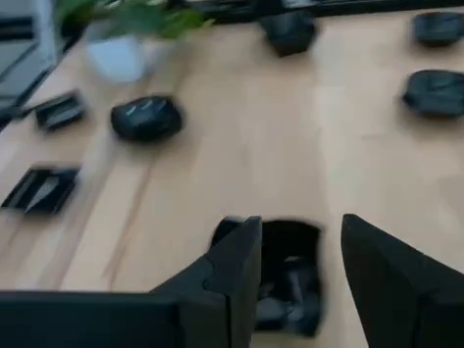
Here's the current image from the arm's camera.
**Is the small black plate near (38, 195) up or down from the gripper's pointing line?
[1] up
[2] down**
2

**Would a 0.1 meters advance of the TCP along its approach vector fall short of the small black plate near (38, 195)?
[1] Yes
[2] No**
1

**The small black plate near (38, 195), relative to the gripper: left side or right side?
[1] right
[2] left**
2

